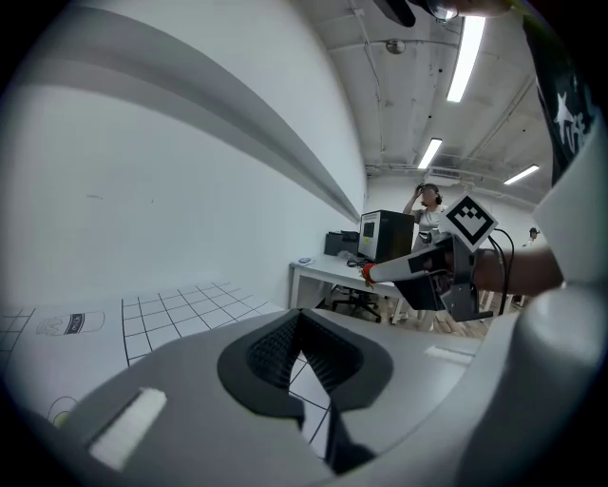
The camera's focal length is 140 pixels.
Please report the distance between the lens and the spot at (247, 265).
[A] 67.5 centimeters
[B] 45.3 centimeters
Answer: A
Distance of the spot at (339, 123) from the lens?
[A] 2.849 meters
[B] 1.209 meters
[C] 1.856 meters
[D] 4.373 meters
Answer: B
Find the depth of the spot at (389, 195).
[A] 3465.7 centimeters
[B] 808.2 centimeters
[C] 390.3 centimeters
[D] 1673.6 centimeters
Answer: C
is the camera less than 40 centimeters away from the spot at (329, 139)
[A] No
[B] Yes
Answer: A
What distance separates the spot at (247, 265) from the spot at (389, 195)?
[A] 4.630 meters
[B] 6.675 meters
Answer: A
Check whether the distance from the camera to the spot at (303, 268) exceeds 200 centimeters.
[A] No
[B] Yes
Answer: A
